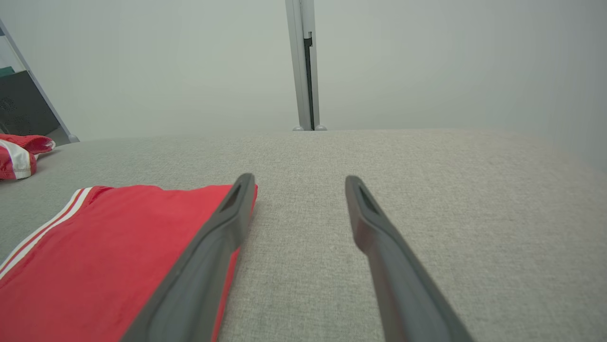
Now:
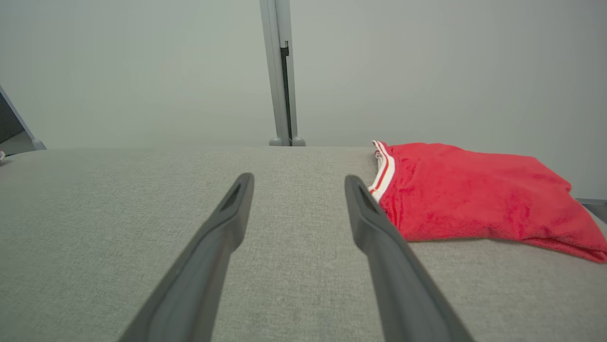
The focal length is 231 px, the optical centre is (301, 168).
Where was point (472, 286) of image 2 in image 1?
[502, 236]
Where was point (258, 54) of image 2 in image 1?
[282, 45]
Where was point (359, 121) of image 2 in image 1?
[380, 109]
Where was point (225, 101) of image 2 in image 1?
[250, 92]
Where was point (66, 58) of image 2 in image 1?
[101, 55]
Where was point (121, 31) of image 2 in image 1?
[154, 28]
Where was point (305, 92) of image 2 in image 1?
[327, 81]
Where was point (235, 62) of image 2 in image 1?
[261, 54]
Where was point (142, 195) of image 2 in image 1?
[192, 171]
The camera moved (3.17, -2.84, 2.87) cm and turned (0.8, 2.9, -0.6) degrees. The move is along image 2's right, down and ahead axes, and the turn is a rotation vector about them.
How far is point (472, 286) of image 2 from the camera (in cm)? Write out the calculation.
In image 1: (502, 236)
Lens distortion: too large to triangulate
Estimated depth ≈ 17.7 cm
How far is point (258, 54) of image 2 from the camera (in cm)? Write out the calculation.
In image 1: (282, 45)
Lens distortion: small
Without the rotation = (282, 45) rotated by (-0.8, -2.9, 0.6) degrees = (272, 48)
Shift in x = 272 - 258 = 14 px
Pixels from centre = 272 - 301 = -29 px
Depth = (focal length · move right - pixels from centre · move ahead) / shift = (231 · 3.17 - (-29) · 2.87) / 14 = (732.27 - (-83.23)) / 14 = 815.5 / 14 = 58.2 cm
